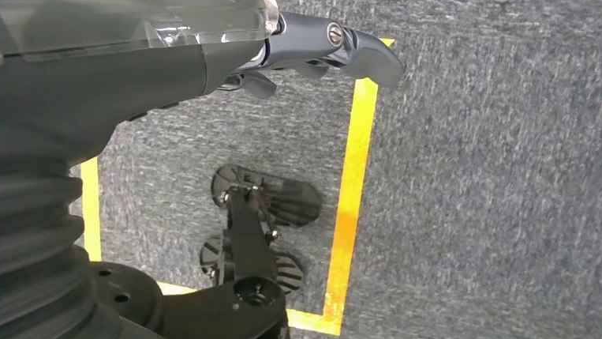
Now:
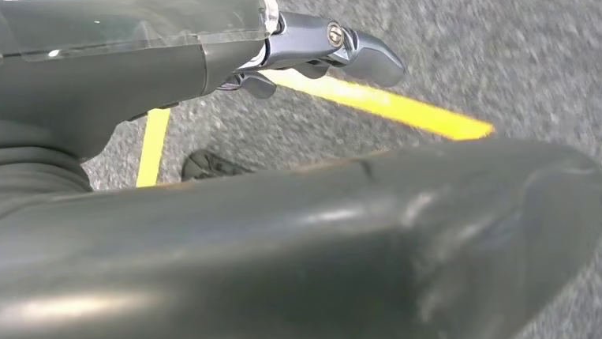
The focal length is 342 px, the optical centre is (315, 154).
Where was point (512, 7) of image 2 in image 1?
out of view
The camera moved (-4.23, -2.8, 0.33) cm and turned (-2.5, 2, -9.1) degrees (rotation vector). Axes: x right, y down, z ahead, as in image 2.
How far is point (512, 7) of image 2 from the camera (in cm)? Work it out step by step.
Match in image 1: out of view, so can't triangulate
Depth by eye ~ 20.9 cm
